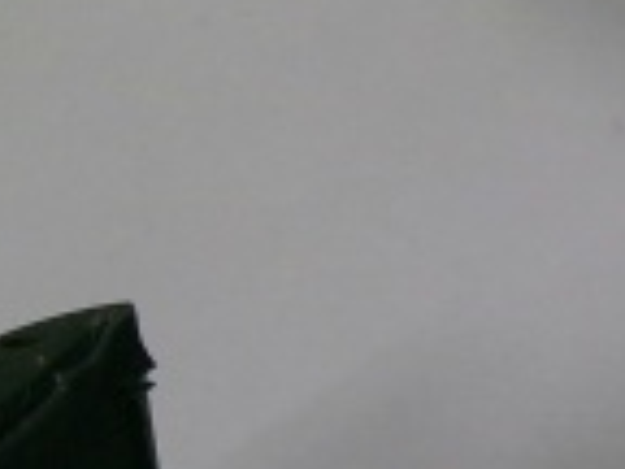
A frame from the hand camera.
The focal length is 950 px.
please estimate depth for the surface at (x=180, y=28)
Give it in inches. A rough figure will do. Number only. 9
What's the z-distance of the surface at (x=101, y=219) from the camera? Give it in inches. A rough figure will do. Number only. 8
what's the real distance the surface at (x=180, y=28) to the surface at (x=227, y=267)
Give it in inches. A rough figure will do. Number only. 3
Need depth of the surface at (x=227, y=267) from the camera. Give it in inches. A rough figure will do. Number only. 7
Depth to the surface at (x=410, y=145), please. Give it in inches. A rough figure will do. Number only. 7
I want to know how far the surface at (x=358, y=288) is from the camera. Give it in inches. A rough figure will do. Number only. 6
